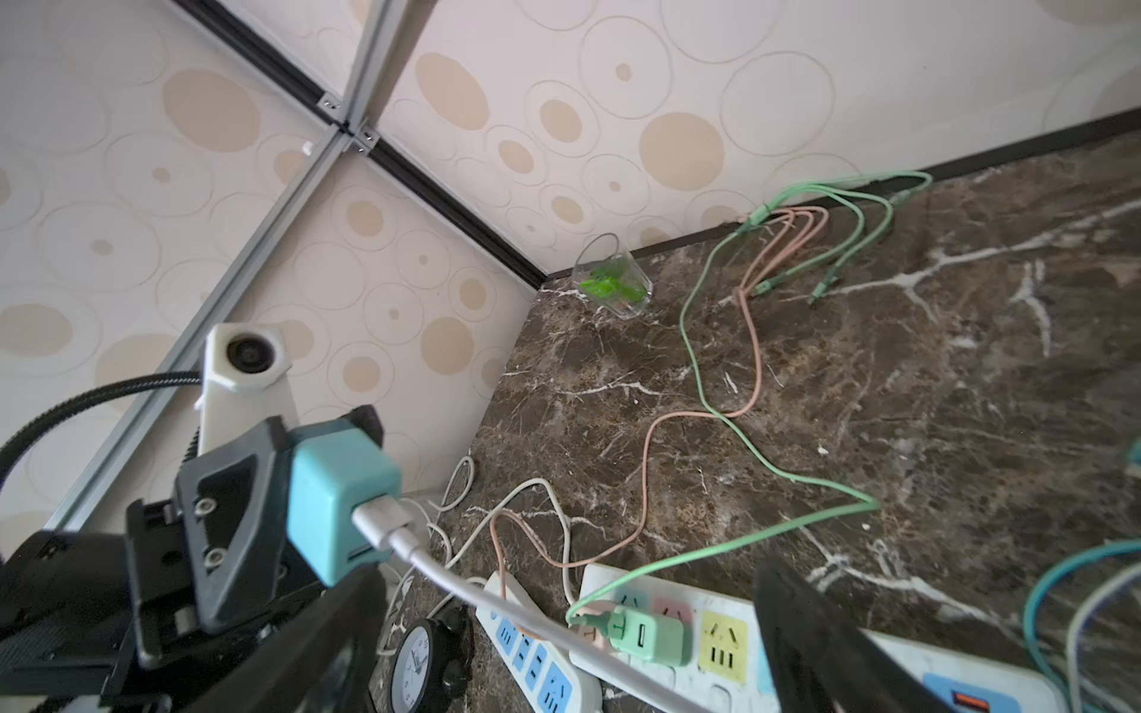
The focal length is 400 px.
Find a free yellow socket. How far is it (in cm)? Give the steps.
Location: (722, 652)
Opposite edges: (699, 645), (748, 649)
Size in pixels = √((748 − 699)² + (649 − 645)²) = 49 px
Physical size ≈ 3.3 cm
Distance = focal length × physical size ÷ size in pixels = 400 × 3.3 ÷ 49 = 26.9 cm
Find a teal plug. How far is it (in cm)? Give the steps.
Location: (643, 634)
Opposite edges: (573, 618), (683, 645)
Size in pixels = √((683 − 573)² + (645 − 618)²) = 113 px
Physical size ≈ 7.8 cm
Distance = focal length × physical size ÷ size in pixels = 400 × 7.8 ÷ 113 = 27.6 cm
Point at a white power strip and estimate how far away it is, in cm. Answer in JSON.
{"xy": [560, 689], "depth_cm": 35.0}
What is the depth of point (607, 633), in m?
0.28
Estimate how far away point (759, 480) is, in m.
0.34
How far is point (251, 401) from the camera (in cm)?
21.8
